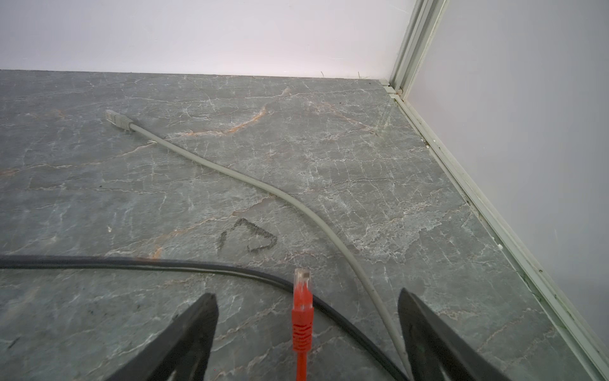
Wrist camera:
If the photo were read like a map with north at the top, which of the side rail at (491, 214) or the red plug at (302, 313) would be further north?
the side rail

The arm sets a ruler down so it separates the side rail at (491, 214) from the red plug at (302, 313). Which side of the ruler is the side rail at (491, 214) on in the image, right or left?
right

If you sort the side rail at (491, 214) and the red plug at (302, 313) by negative x ascending, which is at index 0, the red plug at (302, 313) or the side rail at (491, 214)?
the side rail

